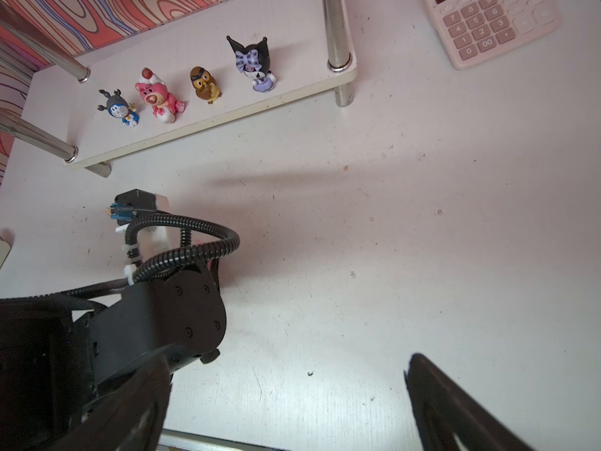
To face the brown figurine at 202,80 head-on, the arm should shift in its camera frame up.
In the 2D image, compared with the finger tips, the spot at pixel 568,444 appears lower.
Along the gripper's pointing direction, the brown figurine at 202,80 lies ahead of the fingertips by 12.6 in.
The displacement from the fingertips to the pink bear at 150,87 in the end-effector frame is 7.4 in left, 3.6 in up and 12.7 in forward.
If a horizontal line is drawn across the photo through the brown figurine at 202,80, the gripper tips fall below it.
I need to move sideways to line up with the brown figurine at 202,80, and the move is 4.5 in left.
